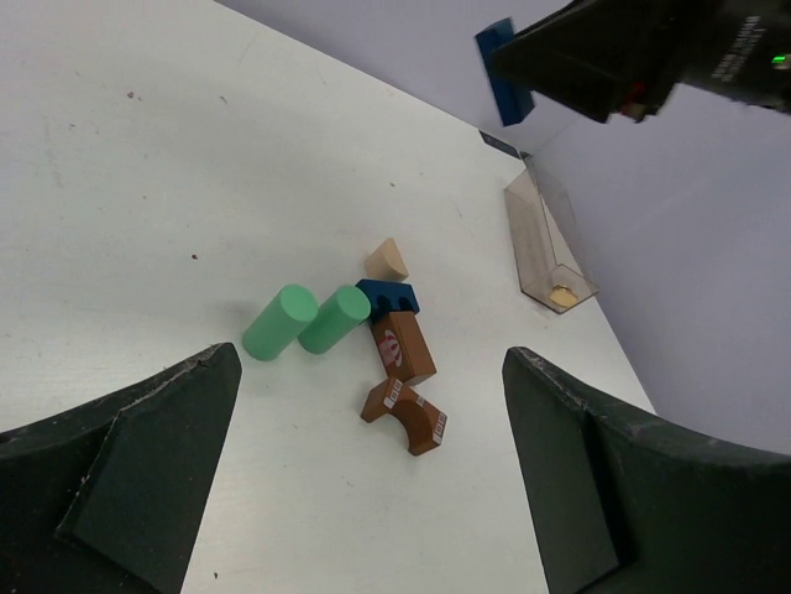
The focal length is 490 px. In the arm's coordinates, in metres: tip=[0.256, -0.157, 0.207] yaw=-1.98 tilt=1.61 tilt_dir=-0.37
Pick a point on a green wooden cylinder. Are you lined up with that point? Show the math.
Green wooden cylinder: at (292, 309)
Spot straight below the gripper: (167, 520)
Offset right in the image ≈ 0.022 m
Offset up in the image ≈ 0.117 m
Image right, in the arm's axes = (cos(yaw), sin(yaw)) = (cos(-1.98), sin(-1.98)) = (-0.398, -0.917)
Image up, in the arm's axes = (-sin(yaw), cos(yaw)) = (0.917, -0.398)
Move = offset right × image right + offset up × image up = 0.022 × (-0.398, -0.917) + 0.117 × (0.917, -0.398) = (0.099, -0.067) m
Target = tip + move = (0.256, -0.157) + (0.099, -0.067) = (0.355, -0.224) m
Length of the move = √(0.099² + (-0.067)²) = 0.120 m
Lined up (within 0.02 m)? 0.120 ≥ 0.02, so no
